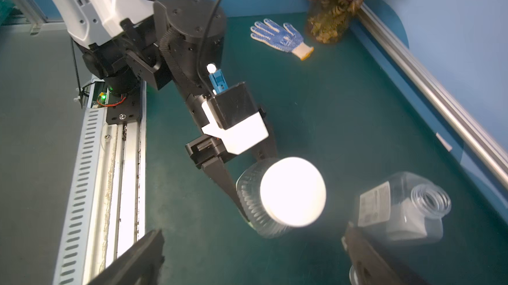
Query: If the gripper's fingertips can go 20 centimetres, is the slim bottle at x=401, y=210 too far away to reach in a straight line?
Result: yes
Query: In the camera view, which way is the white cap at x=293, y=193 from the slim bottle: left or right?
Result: left
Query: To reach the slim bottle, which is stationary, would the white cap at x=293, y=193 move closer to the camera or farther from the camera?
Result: farther
